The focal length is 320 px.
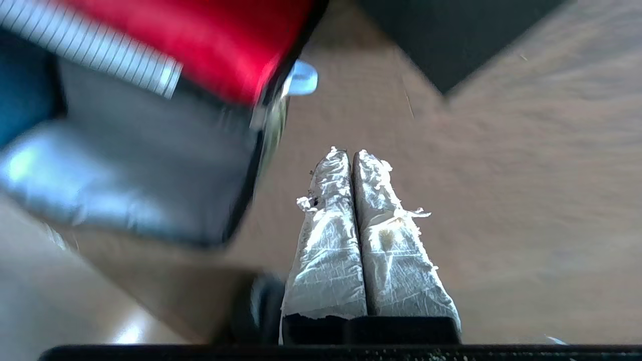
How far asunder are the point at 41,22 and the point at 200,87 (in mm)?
122

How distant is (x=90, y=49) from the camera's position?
253mm

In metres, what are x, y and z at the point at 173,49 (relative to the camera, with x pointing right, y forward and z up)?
(-0.120, 0.261, 0.109)

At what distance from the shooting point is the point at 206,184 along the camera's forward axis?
0.455 m

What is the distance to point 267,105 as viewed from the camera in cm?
27.9

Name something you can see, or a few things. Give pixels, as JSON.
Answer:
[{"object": "camouflage bag", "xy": [150, 150]}]

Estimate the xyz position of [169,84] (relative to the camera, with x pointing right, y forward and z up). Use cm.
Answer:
(-12.6, 26.7, 8.1)

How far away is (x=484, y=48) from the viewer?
229mm

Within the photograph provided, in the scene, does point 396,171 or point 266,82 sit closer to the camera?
point 266,82

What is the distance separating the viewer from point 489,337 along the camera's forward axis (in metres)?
0.699

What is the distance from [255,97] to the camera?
27.2 cm

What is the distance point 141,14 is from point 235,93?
0.095 meters

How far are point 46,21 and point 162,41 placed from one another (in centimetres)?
8.2

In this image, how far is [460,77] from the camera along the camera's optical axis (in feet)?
0.798

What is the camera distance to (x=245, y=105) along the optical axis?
10.70 inches

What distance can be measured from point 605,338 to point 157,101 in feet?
3.129
